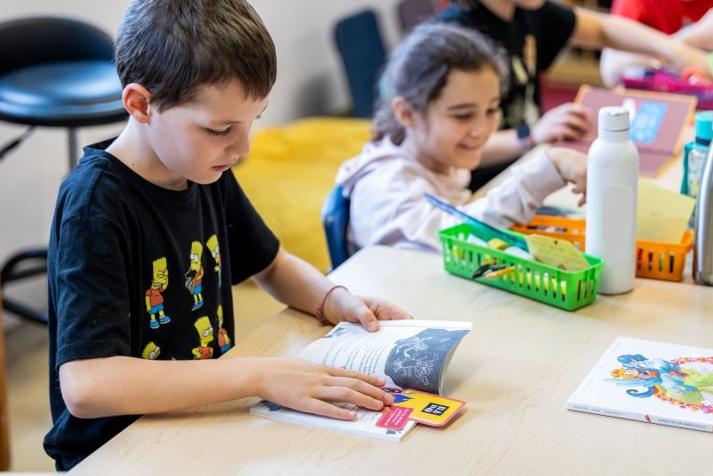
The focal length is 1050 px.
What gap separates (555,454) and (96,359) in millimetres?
487

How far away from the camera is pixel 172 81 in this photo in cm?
116

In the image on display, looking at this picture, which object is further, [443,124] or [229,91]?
[443,124]

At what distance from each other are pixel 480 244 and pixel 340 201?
1.25 feet

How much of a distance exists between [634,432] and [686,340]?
9.7 inches

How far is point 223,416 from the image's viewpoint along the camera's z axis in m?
1.14

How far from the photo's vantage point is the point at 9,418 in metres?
2.55

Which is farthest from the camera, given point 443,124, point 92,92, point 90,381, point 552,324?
point 92,92

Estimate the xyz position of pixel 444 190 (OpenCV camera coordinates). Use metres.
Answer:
(0.16, -0.09, 1.91)

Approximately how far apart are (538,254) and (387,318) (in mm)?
232

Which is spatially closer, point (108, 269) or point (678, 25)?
point (108, 269)

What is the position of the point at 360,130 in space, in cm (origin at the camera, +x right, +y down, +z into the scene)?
(1, -40, 385)

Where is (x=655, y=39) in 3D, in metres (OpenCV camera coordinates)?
(0.74, -0.49, 2.60)

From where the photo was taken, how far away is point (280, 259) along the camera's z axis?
1509mm

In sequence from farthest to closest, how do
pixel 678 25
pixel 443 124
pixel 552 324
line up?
pixel 678 25 → pixel 443 124 → pixel 552 324

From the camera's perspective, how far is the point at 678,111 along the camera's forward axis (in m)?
2.14

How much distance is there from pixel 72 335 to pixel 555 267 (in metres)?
0.63

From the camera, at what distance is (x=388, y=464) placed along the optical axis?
40.7 inches

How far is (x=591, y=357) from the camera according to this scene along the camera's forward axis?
49.3 inches

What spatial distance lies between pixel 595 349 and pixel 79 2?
2260 mm

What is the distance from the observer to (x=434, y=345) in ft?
3.95

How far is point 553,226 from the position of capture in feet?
5.34

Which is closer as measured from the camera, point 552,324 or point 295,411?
point 295,411
